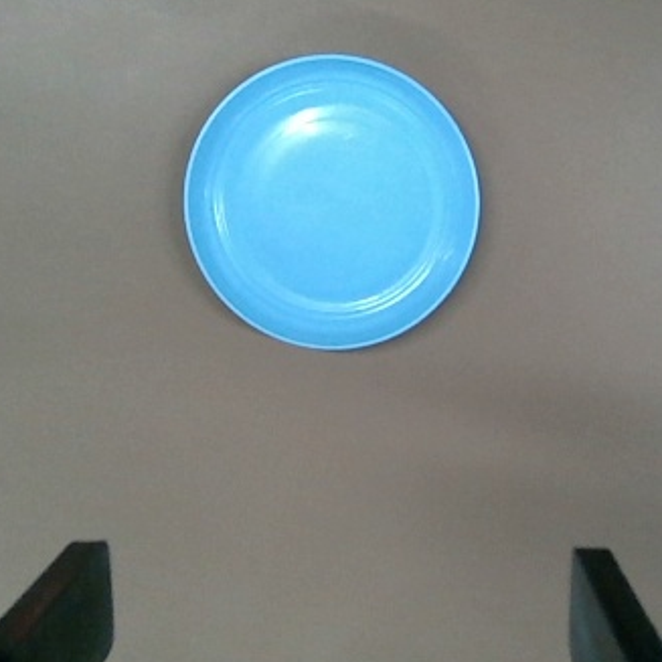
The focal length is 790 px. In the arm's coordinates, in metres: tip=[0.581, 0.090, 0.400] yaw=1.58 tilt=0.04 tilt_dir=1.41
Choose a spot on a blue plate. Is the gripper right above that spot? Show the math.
Blue plate: pixel (335, 187)
Spot straight below the gripper: (359, 297)
Gap right in the picture ≈ -0.015 m
Gap up in the picture ≈ 0.078 m
Picture right, in the arm's axes = (cos(yaw), sin(yaw)) = (cos(1.58), sin(1.58)) = (-0.009, 1.000)
Picture up, in the arm's axes = (-sin(yaw), cos(yaw)) = (-1.000, -0.009)
Move = gap right * picture right + gap up * picture up = -0.015 * (-0.009, 1.000) + 0.078 * (-1.000, -0.009) = (-0.078, -0.016) m
Goal = tip + move = (0.581, 0.090) + (-0.078, -0.016) = (0.503, 0.074) m
Length of the move = sqrt((-0.078)^2 + (-0.016)^2) = 0.080 m
Lined up (within 0.02 m)? 0.080 >= 0.02, so no
